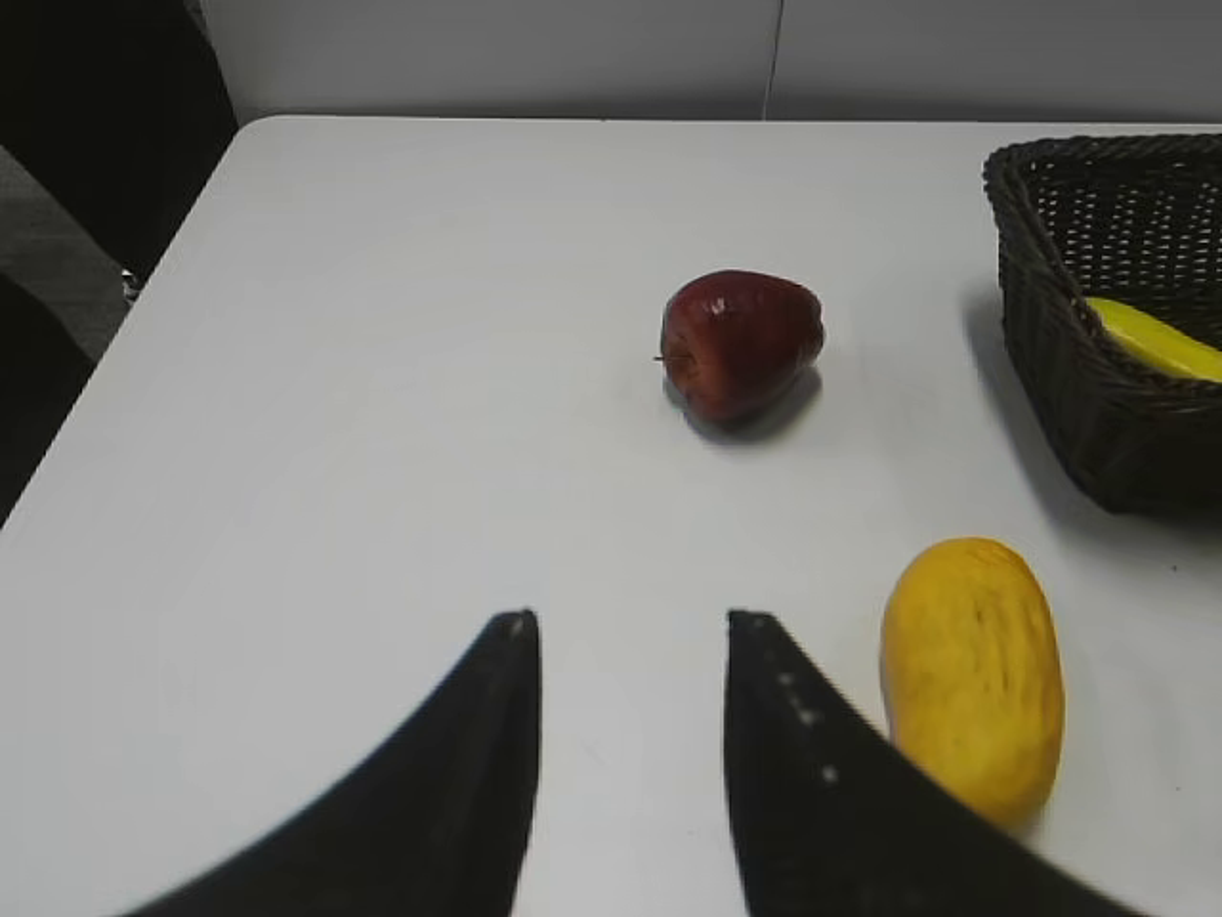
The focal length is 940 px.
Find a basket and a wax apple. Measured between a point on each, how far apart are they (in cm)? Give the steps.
Basket: pixel (1096, 390), depth ≈ 35.4 cm
Wax apple: pixel (739, 342), depth ≈ 41.0 cm
Gap across the image ≈ 12.7 cm
Depth gap = 41.0 - 35.4 = 5.6 cm
Total distance = √(gap across the image² + depth gap²) = √(12.7² + 5.6²) = 13.9 cm
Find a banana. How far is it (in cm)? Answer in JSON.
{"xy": [1156, 339], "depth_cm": 41.6}
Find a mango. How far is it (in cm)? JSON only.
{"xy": [974, 673], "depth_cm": 30.4}
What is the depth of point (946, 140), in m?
0.615
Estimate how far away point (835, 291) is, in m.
0.514
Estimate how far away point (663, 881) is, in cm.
31.3
